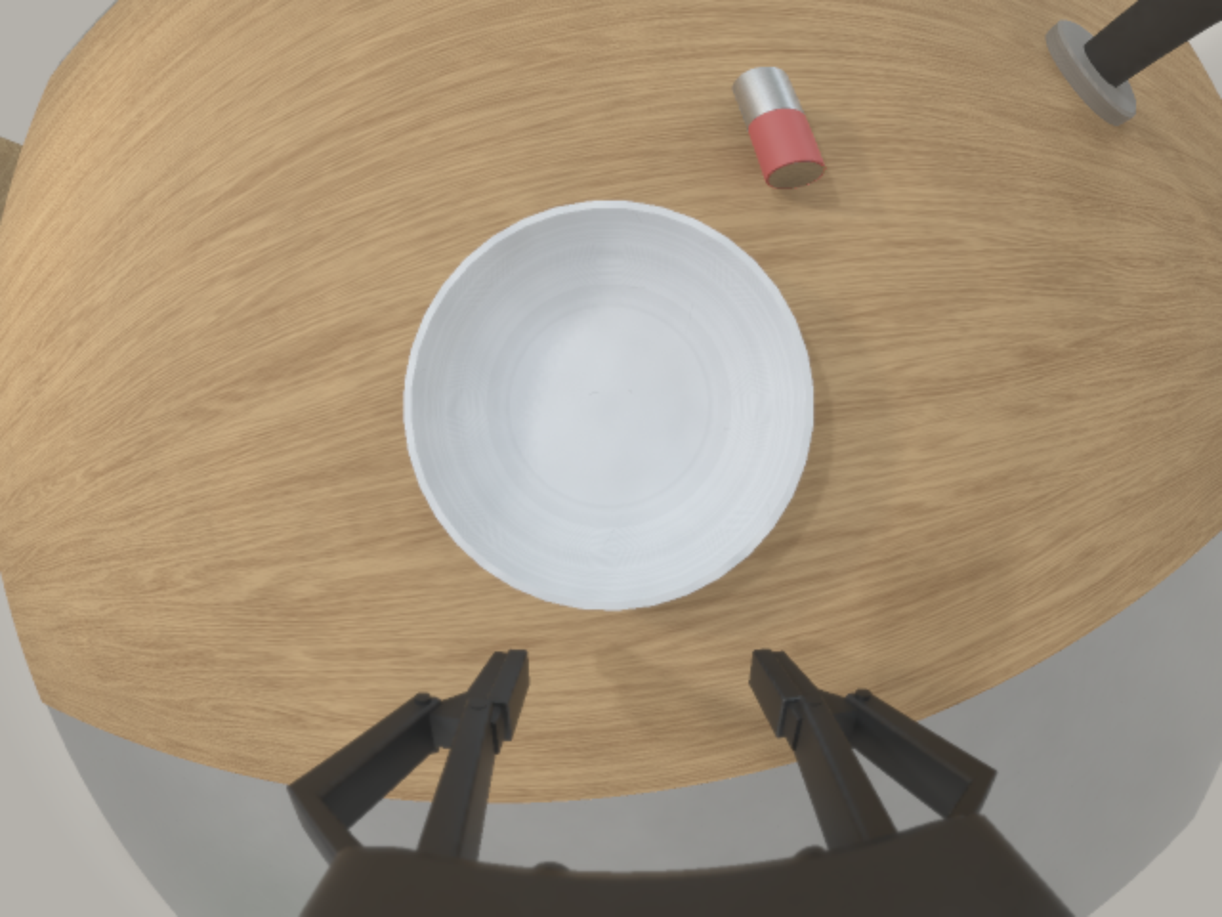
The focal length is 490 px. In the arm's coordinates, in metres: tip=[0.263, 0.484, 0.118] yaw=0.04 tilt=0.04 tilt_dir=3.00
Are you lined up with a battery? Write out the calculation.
Battery: at (778, 128)
Where the gripper would land: (639, 619)
Error right in the picture ≈ 0.052 m
Error up in the picture ≈ 0.195 m
Picture right, in the arm's axes = (cos(yaw), sin(yaw)) = (cos(0.04), sin(0.04)) = (0.999, 0.040)
Picture up, in the arm's axes = (-sin(yaw), cos(yaw)) = (-0.040, 0.999)
Move = error right · picture right + error up · picture up = 0.052 · (0.999, 0.040) + 0.195 · (-0.040, 0.999) = (0.044, 0.197) m
New position = tip + move = (0.263, 0.484) + (0.044, 0.197) = (0.307, 0.681) m
Distance to move = √(0.044² + 0.197²) = 0.202 m
Lined up (within 0.02 m)? 0.202 ≥ 0.02, so no
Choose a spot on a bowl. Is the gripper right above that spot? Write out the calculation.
Bowl: at (608, 405)
Where the gripper would land: (639, 619)
Error right in the picture ≈ -0.014 m
Error up in the picture ≈ 0.085 m
Picture right, in the arm's axes = (cos(yaw), sin(yaw)) = (cos(0.04), sin(0.04)) = (0.999, 0.040)
Picture up, in the arm's axes = (-sin(yaw), cos(yaw)) = (-0.040, 0.999)
Move = error right · picture right + error up · picture up = -0.014 · (0.999, 0.040) + 0.085 · (-0.040, 0.999) = (-0.017, 0.084) m
New position = tip + move = (0.263, 0.484) + (-0.017, 0.084) = (0.246, 0.568) m
Distance to move = √((-0.017)² + 0.084²) = 0.086 m
Lined up (within 0.02 m)? 0.086 ≥ 0.02, so no
